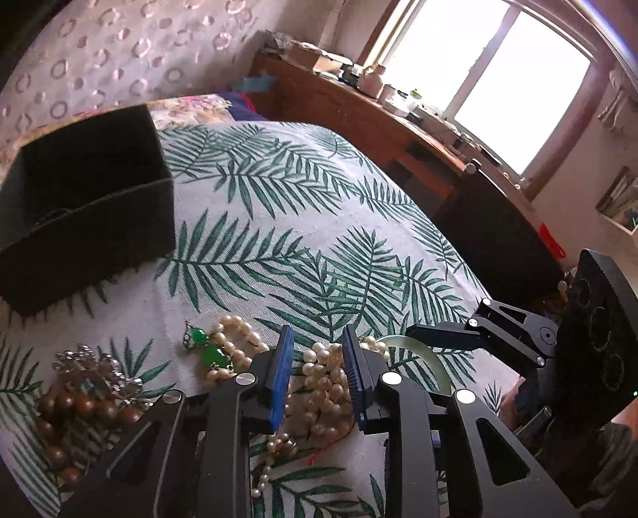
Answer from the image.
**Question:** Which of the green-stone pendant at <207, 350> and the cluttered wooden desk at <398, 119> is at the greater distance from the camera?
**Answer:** The cluttered wooden desk

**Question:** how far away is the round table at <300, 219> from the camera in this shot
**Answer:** 0.201 m

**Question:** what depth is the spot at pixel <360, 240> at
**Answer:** 0.216 m

